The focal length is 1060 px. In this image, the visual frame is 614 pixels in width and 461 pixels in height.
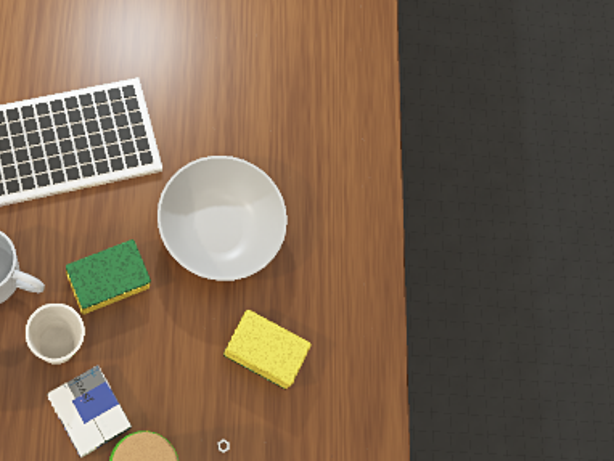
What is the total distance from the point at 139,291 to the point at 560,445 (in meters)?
0.995

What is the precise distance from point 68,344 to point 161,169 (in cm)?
24.9

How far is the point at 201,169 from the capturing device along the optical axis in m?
1.316

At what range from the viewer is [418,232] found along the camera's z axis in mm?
2040

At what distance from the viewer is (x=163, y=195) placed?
1.279 metres

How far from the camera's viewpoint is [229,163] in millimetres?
1316

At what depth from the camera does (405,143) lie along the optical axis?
82.16 inches

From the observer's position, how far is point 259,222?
133.6 cm

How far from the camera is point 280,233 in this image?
51.24 inches

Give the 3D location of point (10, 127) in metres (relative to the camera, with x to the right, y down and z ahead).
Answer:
(-0.374, -0.129, 1.302)

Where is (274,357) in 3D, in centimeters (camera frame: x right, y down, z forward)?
(-3.9, 14.9, 126.5)

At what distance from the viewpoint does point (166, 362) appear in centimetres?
127.7

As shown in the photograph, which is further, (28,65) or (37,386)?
(28,65)

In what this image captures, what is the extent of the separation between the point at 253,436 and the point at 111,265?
26.2 centimetres

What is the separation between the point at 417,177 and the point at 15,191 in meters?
0.977

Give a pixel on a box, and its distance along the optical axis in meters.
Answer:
(89, 412), 1.216 meters

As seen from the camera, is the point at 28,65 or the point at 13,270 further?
the point at 28,65
